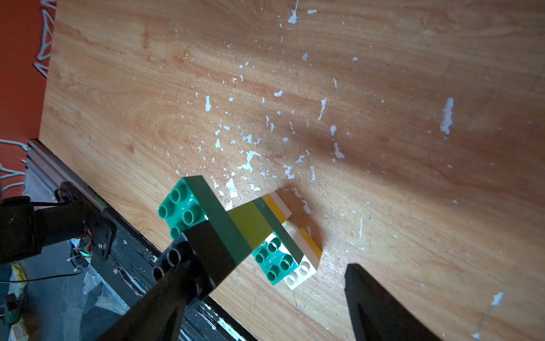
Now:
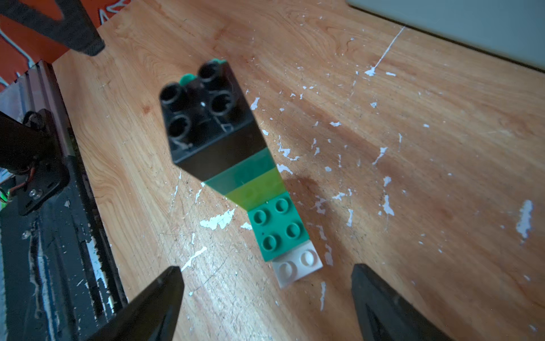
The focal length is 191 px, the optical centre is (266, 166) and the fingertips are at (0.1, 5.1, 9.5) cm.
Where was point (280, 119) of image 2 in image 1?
[233, 110]
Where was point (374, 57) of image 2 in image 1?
out of view
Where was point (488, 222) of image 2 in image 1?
[418, 132]
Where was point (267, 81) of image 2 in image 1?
[208, 75]
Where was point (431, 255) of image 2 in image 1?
[378, 178]
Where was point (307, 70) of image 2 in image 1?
[236, 45]
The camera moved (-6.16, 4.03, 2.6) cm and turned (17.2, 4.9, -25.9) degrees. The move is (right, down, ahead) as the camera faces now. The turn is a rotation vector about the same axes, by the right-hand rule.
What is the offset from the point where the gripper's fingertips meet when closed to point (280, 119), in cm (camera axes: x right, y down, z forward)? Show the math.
Match in image 1: (233, 110)
Lens distortion: small
With the camera's turn undone = (233, 110) rotated by (-17.2, -4.9, 25.9) degrees = (233, 155)
Disparity in x = 233 - 280 = -47 px
Pixels from centre = 233 - 266 = -33 px
Depth = (focal length * move right - pixels from centre * move ahead) / disparity = (191 * (-6.16) - (-33) * 2.6) / (-47) = (-1176.56 - (-85.8)) / (-47) = -1090.76 / (-47) = 23.2 cm
Right of the camera: about 1.6 cm
Down from the camera: about -5.3 cm
Offset = (right, down, depth) - fingertips = (1.6, -5.3, 23.2) - (0.1, 5.1, 9.5) = (1.5, -10.4, 13.7) cm
Between the fingers? no
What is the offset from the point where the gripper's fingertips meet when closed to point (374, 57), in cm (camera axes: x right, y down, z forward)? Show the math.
Match in image 1: out of view, so can't triangulate
Depth by eye: about 22.8 cm
Right of the camera: about 13.0 cm
Down from the camera: about -12.1 cm
Offset = (right, down, depth) - fingertips = (13.0, -12.1, 22.8) - (0.1, 5.1, 9.5) = (12.9, -17.2, 13.3) cm
Between the fingers? no
